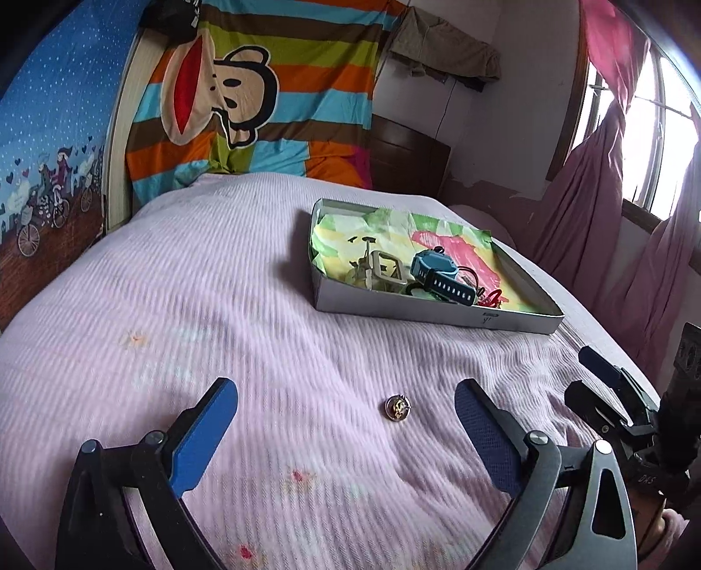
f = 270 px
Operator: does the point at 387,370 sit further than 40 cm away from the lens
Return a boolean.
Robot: False
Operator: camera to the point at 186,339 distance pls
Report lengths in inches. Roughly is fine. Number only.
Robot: 5
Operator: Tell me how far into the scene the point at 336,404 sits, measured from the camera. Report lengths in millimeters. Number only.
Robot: 162
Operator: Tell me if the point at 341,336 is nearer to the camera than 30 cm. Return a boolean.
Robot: True
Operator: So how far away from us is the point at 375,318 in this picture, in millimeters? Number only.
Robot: 245
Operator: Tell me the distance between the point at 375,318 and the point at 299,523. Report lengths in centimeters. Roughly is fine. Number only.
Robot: 18
